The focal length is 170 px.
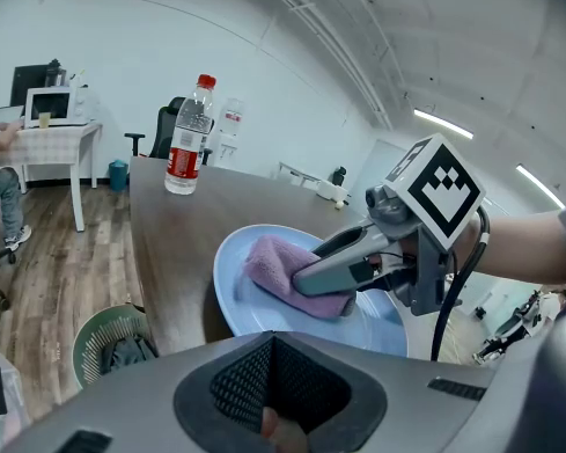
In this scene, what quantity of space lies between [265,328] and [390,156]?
595.6 cm

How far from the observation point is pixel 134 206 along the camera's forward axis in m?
0.22

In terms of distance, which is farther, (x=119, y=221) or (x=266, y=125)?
(x=266, y=125)

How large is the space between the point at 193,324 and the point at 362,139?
5.63 metres

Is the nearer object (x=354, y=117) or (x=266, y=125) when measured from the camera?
(x=266, y=125)

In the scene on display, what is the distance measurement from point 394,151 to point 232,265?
6.01m

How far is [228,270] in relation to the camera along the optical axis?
0.550 feet

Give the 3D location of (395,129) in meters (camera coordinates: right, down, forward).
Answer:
(3.385, -2.996, 4.596)

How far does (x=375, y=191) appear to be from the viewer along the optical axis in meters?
0.17

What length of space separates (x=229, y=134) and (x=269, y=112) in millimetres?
811

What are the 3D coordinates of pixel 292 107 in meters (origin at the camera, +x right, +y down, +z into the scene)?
(0.185, -2.106, 2.840)

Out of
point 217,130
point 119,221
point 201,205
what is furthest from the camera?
point 217,130

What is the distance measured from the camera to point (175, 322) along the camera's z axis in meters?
0.11

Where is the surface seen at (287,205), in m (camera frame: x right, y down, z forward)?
(0.014, -0.065, 0.544)

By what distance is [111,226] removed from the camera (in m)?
1.12

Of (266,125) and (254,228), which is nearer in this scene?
(254,228)

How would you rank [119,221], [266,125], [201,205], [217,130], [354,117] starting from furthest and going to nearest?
[354,117], [266,125], [217,130], [119,221], [201,205]

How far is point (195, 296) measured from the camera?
0.471 feet

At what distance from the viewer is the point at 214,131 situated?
2.23m

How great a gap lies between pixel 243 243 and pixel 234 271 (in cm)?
5.3

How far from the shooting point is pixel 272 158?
3.07 m

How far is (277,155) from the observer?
310.8 cm

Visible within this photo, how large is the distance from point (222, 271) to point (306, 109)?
369.6 cm
